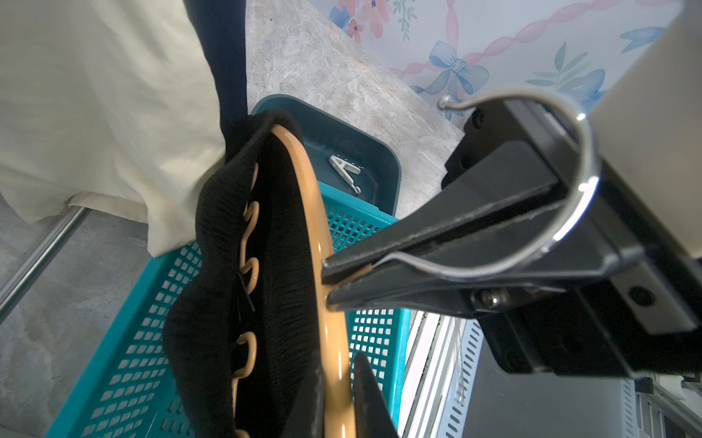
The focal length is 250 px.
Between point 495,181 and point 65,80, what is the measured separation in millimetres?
223

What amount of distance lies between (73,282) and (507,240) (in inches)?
16.05

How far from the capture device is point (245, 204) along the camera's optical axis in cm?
17.3

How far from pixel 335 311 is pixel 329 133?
0.380 m

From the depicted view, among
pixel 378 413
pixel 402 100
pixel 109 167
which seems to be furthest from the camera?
pixel 402 100

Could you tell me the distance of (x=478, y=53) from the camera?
1.758 ft

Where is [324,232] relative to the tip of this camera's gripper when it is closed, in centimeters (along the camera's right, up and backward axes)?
(-1.0, 4.6, -1.5)

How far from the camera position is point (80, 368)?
0.827ft

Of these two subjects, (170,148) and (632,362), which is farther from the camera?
(170,148)

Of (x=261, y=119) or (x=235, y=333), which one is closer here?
(x=235, y=333)

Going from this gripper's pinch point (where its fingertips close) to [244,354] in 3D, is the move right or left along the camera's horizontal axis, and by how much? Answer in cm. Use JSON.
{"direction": "left", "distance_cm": 5.5}

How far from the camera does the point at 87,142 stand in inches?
7.17

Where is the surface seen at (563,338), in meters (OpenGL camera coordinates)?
(0.082, -0.041, -0.093)

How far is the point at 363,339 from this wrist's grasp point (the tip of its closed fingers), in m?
0.246

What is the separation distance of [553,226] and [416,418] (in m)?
0.382

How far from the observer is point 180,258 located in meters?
0.237

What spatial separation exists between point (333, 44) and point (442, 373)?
2.155 ft

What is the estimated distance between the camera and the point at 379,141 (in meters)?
0.416

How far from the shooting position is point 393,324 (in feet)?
0.943

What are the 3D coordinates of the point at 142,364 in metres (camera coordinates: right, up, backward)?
(-0.185, -0.120, -0.223)

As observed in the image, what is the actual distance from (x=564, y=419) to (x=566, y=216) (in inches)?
22.90

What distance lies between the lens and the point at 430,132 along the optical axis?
0.577 metres

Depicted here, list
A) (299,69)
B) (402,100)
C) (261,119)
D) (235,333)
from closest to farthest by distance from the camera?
(235,333) < (261,119) < (299,69) < (402,100)

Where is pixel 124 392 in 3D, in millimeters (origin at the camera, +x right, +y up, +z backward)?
(-189, -136, -209)

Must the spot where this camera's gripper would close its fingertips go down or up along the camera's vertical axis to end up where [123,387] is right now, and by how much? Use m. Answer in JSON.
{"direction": "down", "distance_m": 0.080}

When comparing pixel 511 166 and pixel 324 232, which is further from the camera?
pixel 324 232

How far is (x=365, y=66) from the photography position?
57.7 cm
